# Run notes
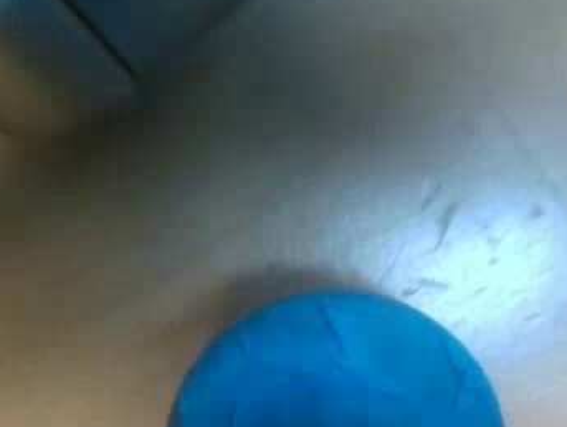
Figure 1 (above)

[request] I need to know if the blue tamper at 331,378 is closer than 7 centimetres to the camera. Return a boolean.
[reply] false
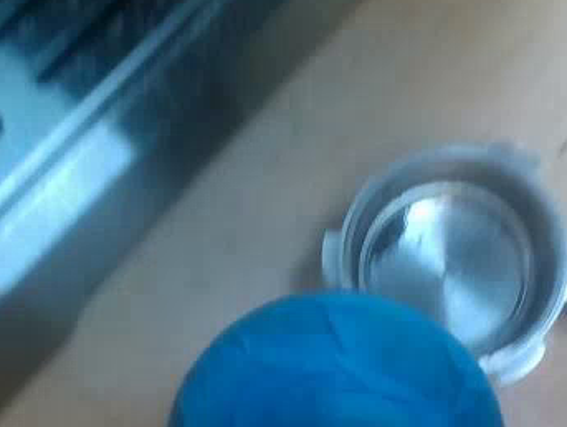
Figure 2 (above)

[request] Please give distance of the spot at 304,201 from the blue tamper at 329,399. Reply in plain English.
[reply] The blue tamper at 329,399 lies at a distance from the spot at 304,201 of about 18.7 centimetres.
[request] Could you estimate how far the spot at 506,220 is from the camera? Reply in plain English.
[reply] The spot at 506,220 appears at a camera distance of 27.1 centimetres.
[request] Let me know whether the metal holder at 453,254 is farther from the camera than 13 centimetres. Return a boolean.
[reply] true
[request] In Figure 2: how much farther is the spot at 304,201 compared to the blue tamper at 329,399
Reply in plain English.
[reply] Subtracting the depth of the blue tamper at 329,399 from that of the spot at 304,201 gives 18.5 centimetres.
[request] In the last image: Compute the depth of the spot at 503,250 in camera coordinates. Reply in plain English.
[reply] The depth of the spot at 503,250 is 27.1 centimetres.
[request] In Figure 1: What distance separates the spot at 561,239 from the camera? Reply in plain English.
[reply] The distance between the camera and the spot at 561,239 comes out to 17.0 centimetres.
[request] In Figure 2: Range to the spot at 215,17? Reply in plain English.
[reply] The camera sees the spot at 215,17 at a depth of 25.7 centimetres.
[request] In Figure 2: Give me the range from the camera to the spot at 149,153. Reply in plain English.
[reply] Measured from the camera, the spot at 149,153 is 25.4 centimetres away.
